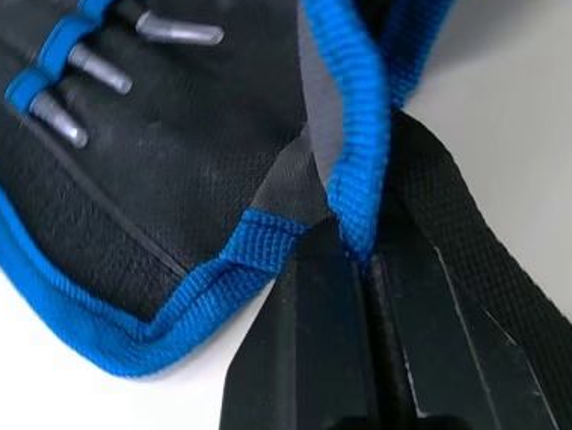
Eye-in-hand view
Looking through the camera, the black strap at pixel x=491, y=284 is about 9 centimetres away.
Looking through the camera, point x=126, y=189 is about 13 centimetres away.
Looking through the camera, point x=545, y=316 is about 9 centimetres away.
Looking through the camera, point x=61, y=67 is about 16 centimetres away.
